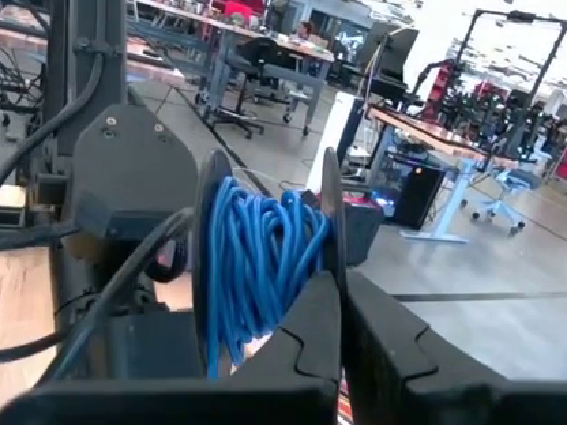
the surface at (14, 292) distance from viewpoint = 0.5 m
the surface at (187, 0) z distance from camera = 4.4 m
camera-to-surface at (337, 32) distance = 5.0 m
